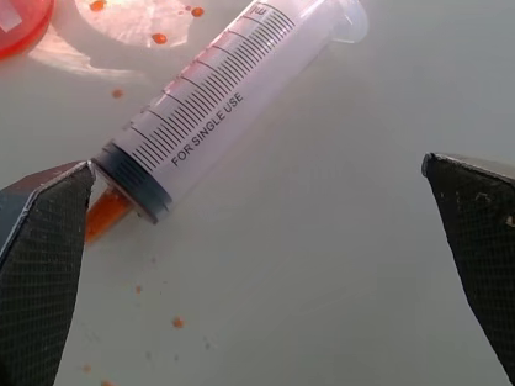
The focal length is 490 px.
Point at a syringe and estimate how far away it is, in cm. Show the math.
Location: (171, 143)
Endpoints: (182, 72), (239, 136)
Size in pixels = √((239 - 182)² + (136 - 72)²) = 86 px
True size ≈ 3.6 cm
Distance from the camera = focal length × true size / size in pixels = 490 × 3.6 / 86 = 20.5 cm
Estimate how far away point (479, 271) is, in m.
0.083
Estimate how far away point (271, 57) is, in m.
0.207
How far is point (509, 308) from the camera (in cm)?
7.5
